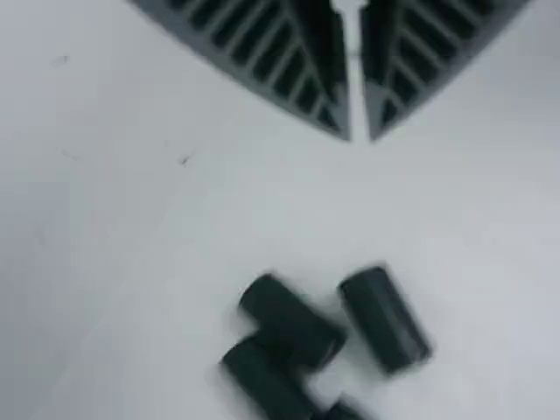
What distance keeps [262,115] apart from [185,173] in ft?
0.218

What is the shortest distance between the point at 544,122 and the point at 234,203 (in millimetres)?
220

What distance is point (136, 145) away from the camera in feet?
0.885

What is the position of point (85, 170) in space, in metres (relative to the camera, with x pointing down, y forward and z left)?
(-0.023, 0.270, 0.128)

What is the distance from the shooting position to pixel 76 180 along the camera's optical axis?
27.0 cm

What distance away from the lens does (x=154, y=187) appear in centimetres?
27.3

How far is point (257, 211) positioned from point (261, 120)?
0.062 m

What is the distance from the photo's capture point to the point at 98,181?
271mm

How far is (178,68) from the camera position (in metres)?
0.265

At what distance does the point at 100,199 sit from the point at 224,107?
10.5cm

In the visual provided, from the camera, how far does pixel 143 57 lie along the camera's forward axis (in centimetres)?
26.3

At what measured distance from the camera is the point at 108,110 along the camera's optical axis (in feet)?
0.873

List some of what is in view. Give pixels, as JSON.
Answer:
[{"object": "black sleeves", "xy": [293, 319]}]

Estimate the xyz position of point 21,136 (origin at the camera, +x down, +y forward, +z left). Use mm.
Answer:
(-45, 264, 168)

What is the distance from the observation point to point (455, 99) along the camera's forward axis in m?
0.271
